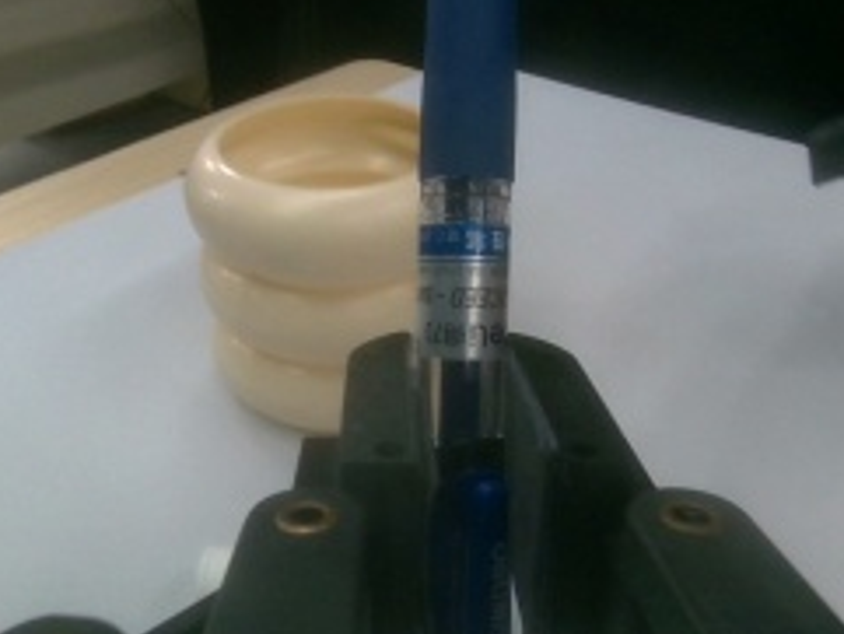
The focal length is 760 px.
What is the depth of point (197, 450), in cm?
28.1
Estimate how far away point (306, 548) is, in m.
0.07
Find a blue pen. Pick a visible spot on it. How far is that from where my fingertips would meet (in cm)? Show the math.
Where the fingertips would meet: pixel (447, 401), depth: about 11.4 cm
Blue pen: pixel (467, 162), depth: about 10.2 cm
Ahead = object depth - fingertip depth = 10.2 - 11.4 = -1.2 cm
Right of the fingertips: about 0.2 cm
Down from the fingertips: about -3.3 cm
Distance = sqrt(ahead^2 + right^2 + down^2) = sqrt((-1.2)^2 + 0.2^2 + (-3.3)^2) = 3.5 cm
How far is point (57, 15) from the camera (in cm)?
150.5
